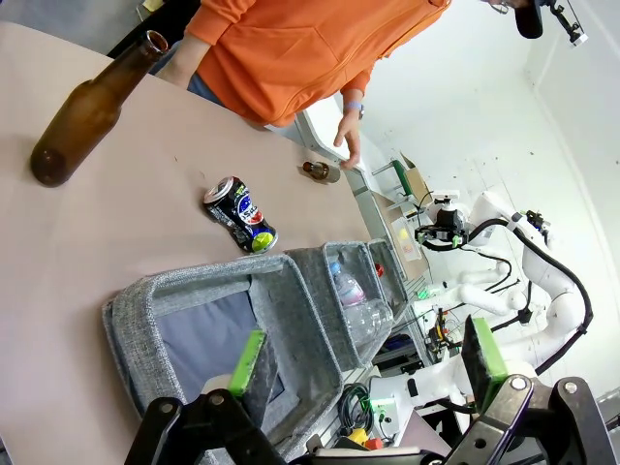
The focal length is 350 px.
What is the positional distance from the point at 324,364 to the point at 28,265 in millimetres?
415

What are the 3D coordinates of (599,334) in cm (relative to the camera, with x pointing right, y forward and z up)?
(282.5, 250.6, -94.7)

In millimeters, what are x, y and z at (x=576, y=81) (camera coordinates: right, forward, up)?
(2478, 2354, 1448)

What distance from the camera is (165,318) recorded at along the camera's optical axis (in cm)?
36.2

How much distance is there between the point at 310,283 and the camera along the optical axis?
56.5cm

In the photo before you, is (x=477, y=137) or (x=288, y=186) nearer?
(x=288, y=186)

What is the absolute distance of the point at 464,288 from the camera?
2.14 meters

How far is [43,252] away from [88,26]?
185.4 centimetres

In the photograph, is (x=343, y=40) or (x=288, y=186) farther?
(x=288, y=186)

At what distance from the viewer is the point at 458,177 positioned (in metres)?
3.46

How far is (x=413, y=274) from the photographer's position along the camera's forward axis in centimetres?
250.5

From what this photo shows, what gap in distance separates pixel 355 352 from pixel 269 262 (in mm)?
205

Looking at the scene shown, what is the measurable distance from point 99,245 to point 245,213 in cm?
24.3

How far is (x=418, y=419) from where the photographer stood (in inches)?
46.33

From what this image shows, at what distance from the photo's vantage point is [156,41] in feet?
0.73

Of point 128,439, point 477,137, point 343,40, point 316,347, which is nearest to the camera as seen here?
point 128,439

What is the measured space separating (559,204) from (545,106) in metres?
1.05

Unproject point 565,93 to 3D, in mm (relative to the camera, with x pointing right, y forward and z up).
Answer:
(2482, 2571, 1403)

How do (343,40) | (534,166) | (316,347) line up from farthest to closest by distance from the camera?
(534,166) → (343,40) → (316,347)

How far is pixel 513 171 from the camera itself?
3.16 meters

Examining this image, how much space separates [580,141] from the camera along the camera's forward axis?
2592mm

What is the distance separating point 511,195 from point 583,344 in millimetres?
1710

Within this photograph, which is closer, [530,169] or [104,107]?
[104,107]
